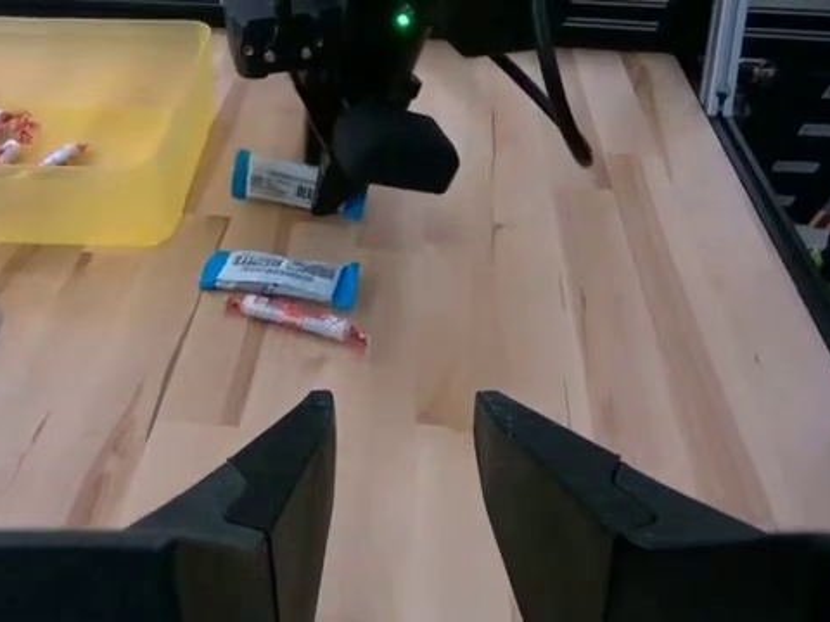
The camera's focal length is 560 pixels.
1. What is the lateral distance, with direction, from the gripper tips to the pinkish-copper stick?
4.1 centimeters left, roughly.
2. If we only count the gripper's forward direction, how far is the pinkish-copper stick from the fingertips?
About 19.9 centimeters.
